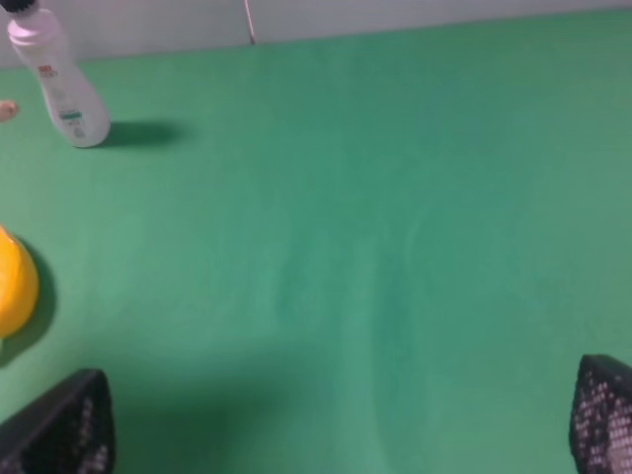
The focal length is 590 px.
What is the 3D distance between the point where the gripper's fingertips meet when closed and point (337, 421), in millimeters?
266

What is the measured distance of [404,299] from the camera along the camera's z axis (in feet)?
1.410

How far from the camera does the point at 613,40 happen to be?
24.82 inches

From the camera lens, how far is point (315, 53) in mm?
660

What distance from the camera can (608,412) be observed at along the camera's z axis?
0.355 ft

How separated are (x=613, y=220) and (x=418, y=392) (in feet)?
0.712

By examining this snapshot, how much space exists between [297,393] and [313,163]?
22.7 cm

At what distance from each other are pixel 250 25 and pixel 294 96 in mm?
117

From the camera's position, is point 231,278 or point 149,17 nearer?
point 231,278

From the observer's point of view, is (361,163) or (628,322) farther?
(361,163)

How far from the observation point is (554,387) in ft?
1.237

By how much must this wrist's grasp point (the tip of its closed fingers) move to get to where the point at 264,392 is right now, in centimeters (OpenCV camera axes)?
(-3.7, 6.8, 27.0)

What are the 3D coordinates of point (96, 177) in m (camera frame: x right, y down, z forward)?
(-0.198, -0.058, 0.548)

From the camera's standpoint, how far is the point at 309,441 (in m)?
0.366

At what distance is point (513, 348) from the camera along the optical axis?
0.398m

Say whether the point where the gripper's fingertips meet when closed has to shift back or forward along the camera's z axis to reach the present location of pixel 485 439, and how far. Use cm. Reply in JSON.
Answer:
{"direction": "forward", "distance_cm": 23.9}

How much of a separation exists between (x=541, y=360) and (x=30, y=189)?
45.0 centimetres

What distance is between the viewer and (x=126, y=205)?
20.45 inches

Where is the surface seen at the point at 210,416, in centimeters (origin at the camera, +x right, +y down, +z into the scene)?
(-6.6, 11.2, 38.2)

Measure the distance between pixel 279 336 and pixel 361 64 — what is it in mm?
345

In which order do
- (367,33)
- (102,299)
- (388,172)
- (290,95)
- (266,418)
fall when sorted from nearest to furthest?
(266,418) < (102,299) < (388,172) < (290,95) < (367,33)

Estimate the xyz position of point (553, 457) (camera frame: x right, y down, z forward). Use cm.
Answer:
(13.9, 12.6, 34.9)

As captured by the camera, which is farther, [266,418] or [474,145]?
[474,145]

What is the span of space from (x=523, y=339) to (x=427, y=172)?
177 millimetres

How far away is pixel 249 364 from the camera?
0.405 m

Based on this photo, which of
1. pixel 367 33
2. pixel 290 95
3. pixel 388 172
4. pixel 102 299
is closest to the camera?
pixel 102 299

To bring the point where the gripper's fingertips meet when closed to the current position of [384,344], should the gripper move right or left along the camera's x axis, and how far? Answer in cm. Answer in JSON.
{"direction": "right", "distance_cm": 4.4}
